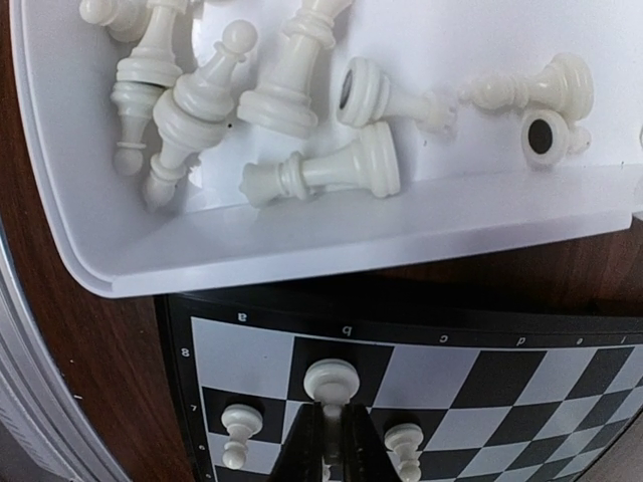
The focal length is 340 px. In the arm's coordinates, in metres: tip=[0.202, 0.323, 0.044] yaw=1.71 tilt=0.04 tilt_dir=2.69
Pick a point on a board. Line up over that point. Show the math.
Board: at (518, 397)
Where the gripper would land: (332, 421)
Error right in the image ≈ 0.079 m
Error up in the image ≈ -0.021 m (as if seen from straight overhead; perspective puts the point's pixel above the landing spot)
Image right, in the arm's axes = (cos(yaw), sin(yaw)) = (cos(1.71), sin(1.71)) = (-0.139, 0.990)
Image up, in the arm's axes = (-sin(yaw), cos(yaw)) = (-0.990, -0.139)
Move = error right × image right + error up × image up = 0.079 × (-0.139, 0.990) + (-0.021) × (-0.990, -0.139) = (0.010, 0.081) m
New position = tip + move = (0.202, 0.323) + (0.010, 0.081) = (0.212, 0.404) m
Distance to move = √(0.010² + 0.081²) = 0.082 m
Lined up before the move (within 0.02 m)? 0.082 ≥ 0.02, so no
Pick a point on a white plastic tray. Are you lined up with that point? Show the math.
White plastic tray: at (472, 198)
Where the gripper would land: (332, 421)
Error right in the image ≈ 0.034 m
Error up in the image ≈ 0.065 m
Image right, in the arm's axes = (cos(yaw), sin(yaw)) = (cos(1.71), sin(1.71)) = (-0.139, 0.990)
Image up, in the arm's axes = (-sin(yaw), cos(yaw)) = (-0.990, -0.139)
Move = error right × image right + error up × image up = 0.034 × (-0.139, 0.990) + 0.065 × (-0.990, -0.139) = (-0.069, 0.025) m
New position = tip + move = (0.202, 0.323) + (-0.069, 0.025) = (0.133, 0.348) m
Distance to move = √((-0.069)² + 0.025²) = 0.073 m
Lined up (within 0.02 m)? 0.073 ≥ 0.02, so no
